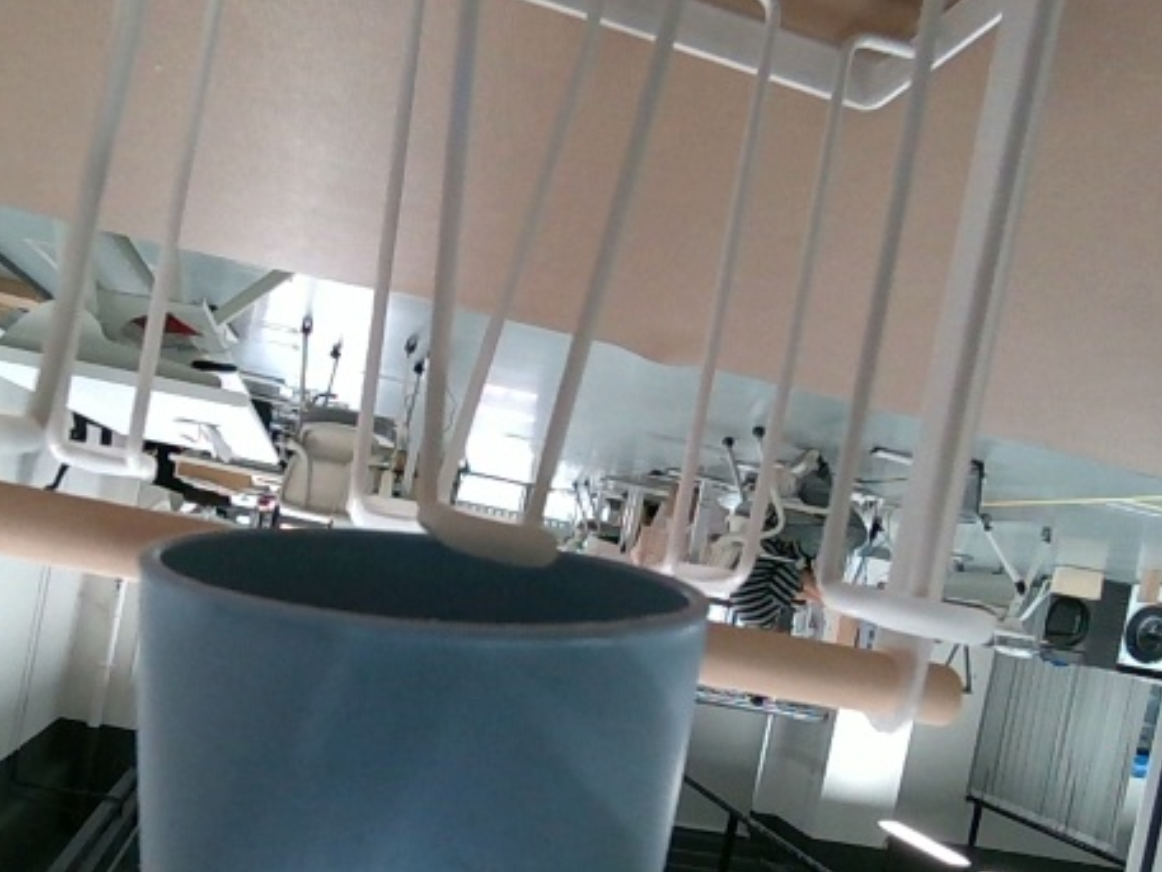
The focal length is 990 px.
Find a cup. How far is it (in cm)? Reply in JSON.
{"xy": [405, 840], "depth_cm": 10.1}
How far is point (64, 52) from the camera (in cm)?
36.3
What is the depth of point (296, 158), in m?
0.431
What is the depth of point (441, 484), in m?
0.179
